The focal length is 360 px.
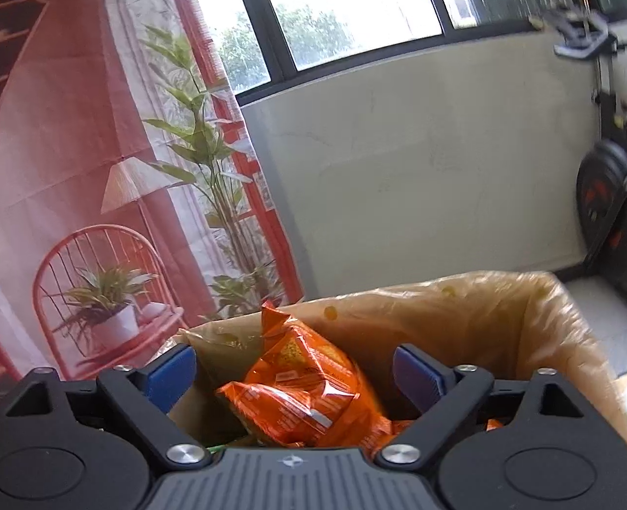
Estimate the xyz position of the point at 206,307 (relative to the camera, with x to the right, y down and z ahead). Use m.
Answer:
(-0.330, 0.163, 1.090)

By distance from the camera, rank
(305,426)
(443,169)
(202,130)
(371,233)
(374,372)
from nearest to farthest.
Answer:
(305,426) → (374,372) → (202,130) → (443,169) → (371,233)

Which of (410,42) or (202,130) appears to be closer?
(202,130)

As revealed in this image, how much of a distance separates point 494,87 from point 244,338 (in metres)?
1.35

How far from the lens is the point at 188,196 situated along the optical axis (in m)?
1.04

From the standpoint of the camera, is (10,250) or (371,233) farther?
(371,233)

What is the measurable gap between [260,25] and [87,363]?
142.3 cm

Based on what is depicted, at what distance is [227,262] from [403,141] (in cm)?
78.5

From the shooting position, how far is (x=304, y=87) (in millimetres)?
1312

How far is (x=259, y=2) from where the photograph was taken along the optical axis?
1278 mm

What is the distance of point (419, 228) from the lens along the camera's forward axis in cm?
144.0

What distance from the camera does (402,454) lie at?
0.06 metres

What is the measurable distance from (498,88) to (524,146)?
246mm

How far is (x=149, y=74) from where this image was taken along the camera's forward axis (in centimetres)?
91.8

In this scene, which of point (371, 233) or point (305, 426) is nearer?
point (305, 426)

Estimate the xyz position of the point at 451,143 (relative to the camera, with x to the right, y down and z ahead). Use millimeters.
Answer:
(531, -422, 1283)

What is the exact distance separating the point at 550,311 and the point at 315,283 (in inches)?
56.07

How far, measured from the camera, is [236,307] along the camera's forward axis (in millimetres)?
1173

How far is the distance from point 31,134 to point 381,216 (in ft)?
4.12

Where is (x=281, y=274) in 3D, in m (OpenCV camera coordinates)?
(-0.114, 0.072, 1.322)

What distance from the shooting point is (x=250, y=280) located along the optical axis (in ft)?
3.99

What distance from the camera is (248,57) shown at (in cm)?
140.4

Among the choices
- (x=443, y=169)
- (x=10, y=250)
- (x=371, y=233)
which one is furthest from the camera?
(x=371, y=233)
